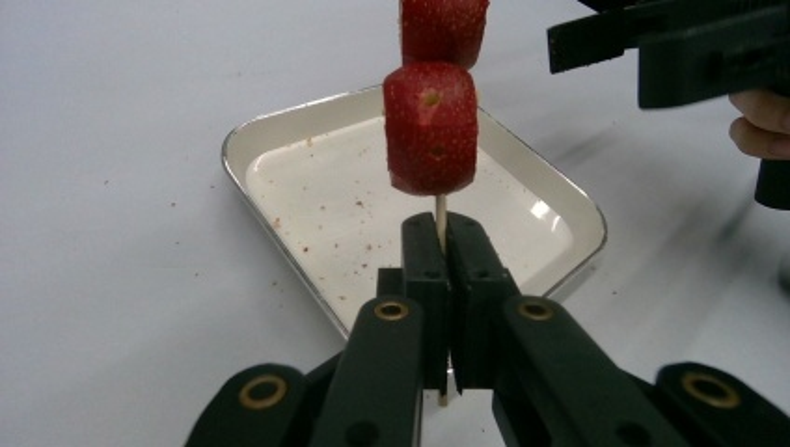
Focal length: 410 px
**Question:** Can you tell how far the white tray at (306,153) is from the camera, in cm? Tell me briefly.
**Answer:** In this image, the depth of the white tray at (306,153) is roughly 21.4 centimetres.

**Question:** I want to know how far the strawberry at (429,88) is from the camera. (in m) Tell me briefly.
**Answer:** Relative to the camera, the strawberry at (429,88) sits at a depth of 0.080 metres.

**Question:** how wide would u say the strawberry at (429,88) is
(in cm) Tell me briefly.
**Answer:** The estimated width of the strawberry at (429,88) is 1.9 centimetres.

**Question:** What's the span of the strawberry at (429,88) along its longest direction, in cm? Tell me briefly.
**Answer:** At full length, the strawberry at (429,88) measures close to 2.8 centimetres.

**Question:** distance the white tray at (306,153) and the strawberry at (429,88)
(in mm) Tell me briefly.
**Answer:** The estimated distance from the strawberry at (429,88) to the white tray at (306,153) is 144 millimetres.

